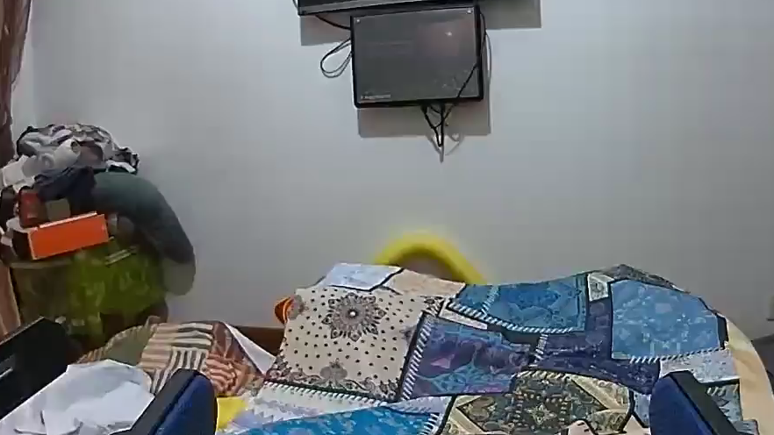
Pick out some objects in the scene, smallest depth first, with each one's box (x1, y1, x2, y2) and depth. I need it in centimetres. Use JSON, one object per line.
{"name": "orange box", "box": [15, 213, 110, 260], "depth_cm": 146.0}
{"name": "small black monitor", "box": [351, 4, 484, 107], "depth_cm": 155.3}
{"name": "yellow curved object", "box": [375, 232, 485, 283], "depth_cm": 175.4}

